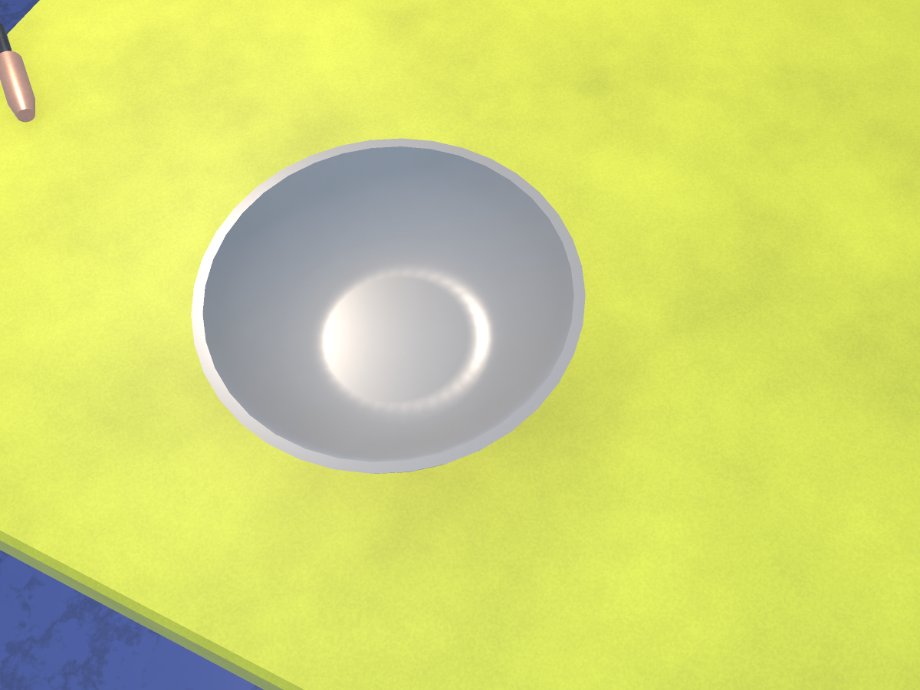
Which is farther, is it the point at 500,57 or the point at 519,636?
the point at 500,57

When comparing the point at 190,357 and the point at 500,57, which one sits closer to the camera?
the point at 190,357

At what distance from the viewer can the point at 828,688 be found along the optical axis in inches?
9.76

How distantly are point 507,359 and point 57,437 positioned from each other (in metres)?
0.126

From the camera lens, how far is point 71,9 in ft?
1.207

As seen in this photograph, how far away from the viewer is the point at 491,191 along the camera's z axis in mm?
295

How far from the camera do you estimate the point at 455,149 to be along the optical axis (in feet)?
0.968

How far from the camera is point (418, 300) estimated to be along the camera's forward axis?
0.300m

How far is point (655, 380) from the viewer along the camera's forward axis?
289 millimetres

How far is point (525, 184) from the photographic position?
0.288m

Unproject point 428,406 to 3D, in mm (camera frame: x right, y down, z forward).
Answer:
(-9, 17, 283)

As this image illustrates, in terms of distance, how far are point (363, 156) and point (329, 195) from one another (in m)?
0.015

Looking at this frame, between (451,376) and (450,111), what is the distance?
0.330 feet

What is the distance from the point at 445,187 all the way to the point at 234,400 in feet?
0.296

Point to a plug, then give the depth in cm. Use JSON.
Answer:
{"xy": [15, 80], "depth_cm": 34.0}

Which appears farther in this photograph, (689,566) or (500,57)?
(500,57)

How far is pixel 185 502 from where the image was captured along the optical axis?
27.5 cm

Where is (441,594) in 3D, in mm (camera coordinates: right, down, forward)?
(-5, 63, 261)
